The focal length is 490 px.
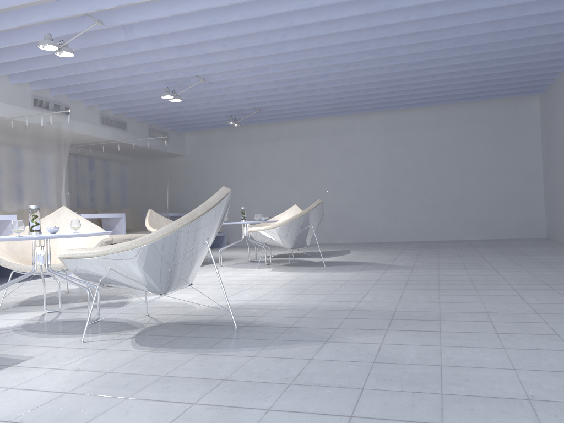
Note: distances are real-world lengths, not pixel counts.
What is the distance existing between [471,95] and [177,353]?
754 centimetres

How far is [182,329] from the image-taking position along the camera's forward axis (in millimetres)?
2634

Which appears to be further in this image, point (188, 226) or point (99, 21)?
point (99, 21)

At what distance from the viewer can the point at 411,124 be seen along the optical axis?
9.31 meters

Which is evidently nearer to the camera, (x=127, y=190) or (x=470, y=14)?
(x=470, y=14)

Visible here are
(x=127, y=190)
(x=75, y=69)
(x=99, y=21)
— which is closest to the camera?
(x=99, y=21)

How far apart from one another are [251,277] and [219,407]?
3225mm

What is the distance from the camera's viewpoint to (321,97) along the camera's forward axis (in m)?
7.94

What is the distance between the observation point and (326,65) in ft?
20.1

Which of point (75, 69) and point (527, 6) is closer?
point (527, 6)

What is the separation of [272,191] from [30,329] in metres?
7.53

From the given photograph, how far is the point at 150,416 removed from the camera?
147cm

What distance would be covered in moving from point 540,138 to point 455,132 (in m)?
1.42

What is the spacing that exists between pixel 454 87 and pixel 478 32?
2458 mm

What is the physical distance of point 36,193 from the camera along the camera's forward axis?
6.05 m

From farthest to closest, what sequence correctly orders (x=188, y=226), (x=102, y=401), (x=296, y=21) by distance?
(x=296, y=21) → (x=188, y=226) → (x=102, y=401)

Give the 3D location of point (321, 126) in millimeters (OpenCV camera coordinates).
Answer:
(793, -1714, 9836)

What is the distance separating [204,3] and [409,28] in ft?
7.20

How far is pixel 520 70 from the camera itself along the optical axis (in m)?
6.75

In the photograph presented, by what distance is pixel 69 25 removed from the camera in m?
4.76

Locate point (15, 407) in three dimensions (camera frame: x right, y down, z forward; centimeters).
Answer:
(-87, 64, 159)

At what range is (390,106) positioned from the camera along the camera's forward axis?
8976 mm

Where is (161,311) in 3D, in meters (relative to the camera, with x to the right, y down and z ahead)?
(-0.79, 0.65, 3.18)
